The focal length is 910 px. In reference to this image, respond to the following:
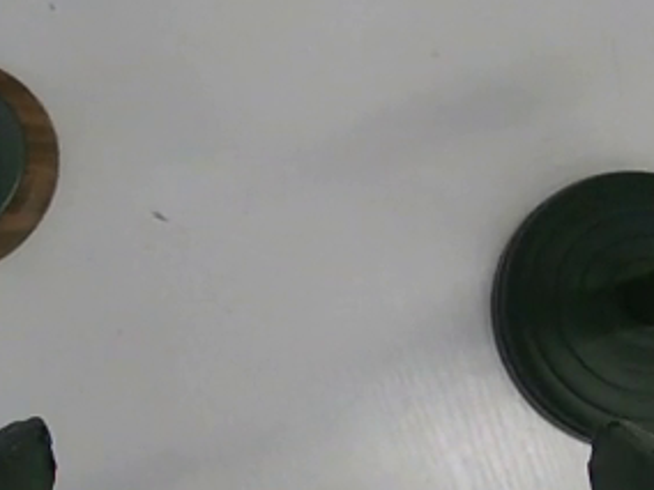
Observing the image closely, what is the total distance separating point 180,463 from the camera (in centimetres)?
34.9

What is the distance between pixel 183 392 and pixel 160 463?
29 mm

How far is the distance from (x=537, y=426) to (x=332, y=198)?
12.4 centimetres

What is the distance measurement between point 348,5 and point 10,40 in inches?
5.79

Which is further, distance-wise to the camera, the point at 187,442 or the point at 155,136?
the point at 155,136

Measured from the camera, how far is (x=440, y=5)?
0.40 meters

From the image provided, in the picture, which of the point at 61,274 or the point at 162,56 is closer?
the point at 61,274

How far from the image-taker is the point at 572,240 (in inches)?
13.98

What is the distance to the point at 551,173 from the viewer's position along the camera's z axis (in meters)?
0.38

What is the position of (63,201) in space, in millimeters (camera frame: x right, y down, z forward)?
(-110, -18, 380)

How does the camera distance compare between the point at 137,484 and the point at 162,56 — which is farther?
the point at 162,56

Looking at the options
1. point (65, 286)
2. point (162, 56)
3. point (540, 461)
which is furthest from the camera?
point (162, 56)

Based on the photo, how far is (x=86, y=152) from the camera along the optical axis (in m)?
0.39

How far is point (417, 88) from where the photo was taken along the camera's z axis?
390 millimetres

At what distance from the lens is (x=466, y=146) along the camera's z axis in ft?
1.26

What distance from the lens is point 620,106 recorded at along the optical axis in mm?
387

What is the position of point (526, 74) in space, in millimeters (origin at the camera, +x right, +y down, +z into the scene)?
(84, -71, 391)

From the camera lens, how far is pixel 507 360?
35.2 centimetres

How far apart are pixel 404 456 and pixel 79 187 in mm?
174

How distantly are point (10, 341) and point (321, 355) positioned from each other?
0.414ft

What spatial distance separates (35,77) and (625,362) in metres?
0.27

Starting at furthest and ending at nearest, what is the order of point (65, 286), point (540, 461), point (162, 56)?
point (162, 56), point (65, 286), point (540, 461)

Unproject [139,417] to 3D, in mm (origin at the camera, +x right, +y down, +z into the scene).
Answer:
(-75, 69, 354)
